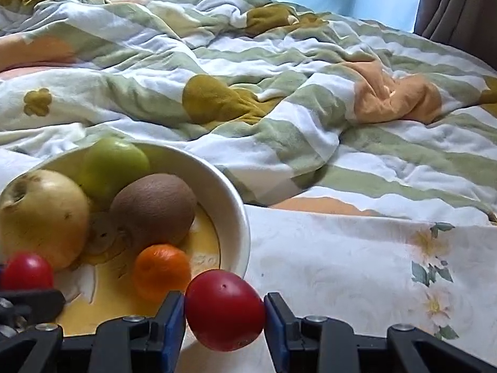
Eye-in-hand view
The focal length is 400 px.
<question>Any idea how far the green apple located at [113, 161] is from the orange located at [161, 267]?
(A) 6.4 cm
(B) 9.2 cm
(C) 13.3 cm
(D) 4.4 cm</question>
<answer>B</answer>
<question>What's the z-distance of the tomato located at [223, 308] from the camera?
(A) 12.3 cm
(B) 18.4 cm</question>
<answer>A</answer>
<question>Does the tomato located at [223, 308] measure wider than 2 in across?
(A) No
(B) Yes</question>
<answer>A</answer>
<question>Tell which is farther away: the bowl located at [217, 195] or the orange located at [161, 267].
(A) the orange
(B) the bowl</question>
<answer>B</answer>
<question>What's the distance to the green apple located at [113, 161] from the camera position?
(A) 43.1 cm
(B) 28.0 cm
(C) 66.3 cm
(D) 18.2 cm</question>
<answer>B</answer>
